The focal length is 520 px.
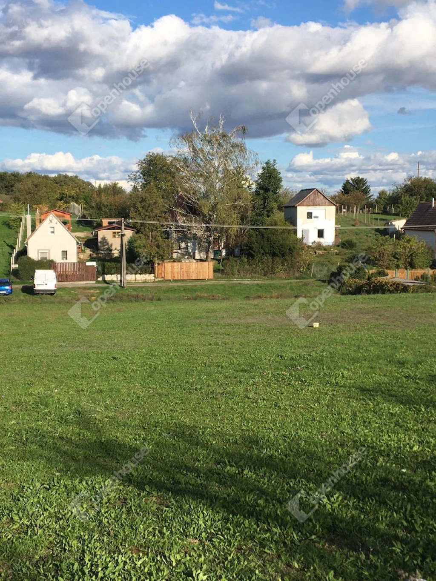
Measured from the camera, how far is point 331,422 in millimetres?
8492

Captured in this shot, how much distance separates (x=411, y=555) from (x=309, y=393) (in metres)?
5.85

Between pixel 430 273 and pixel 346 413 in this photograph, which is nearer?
pixel 346 413

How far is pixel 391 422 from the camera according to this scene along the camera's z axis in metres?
8.43

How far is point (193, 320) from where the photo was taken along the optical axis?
26.0m

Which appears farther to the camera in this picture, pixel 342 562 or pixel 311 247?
pixel 311 247

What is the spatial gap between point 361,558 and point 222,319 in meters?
21.5

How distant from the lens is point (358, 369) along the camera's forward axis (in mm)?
12539

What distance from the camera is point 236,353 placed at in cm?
1580

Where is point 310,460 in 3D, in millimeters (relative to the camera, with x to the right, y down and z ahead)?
(1235, 2266, 6879)

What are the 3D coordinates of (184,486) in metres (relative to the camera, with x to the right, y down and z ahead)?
(-0.41, 2.37, 6.22)

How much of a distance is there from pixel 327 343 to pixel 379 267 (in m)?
37.1

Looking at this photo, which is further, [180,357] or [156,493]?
[180,357]

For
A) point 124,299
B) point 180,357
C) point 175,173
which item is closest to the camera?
point 180,357

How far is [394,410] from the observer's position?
9039mm

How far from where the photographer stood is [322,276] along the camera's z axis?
53844mm

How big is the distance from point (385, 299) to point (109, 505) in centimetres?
2936

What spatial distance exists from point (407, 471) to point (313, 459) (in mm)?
1185

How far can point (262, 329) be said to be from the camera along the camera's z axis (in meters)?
21.6

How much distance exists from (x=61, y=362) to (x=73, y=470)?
29.4 feet

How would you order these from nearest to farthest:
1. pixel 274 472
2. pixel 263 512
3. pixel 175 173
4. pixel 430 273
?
pixel 263 512, pixel 274 472, pixel 430 273, pixel 175 173

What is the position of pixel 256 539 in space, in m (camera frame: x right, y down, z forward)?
(0.37, 2.43, 5.03)

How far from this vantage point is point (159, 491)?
6.13 meters
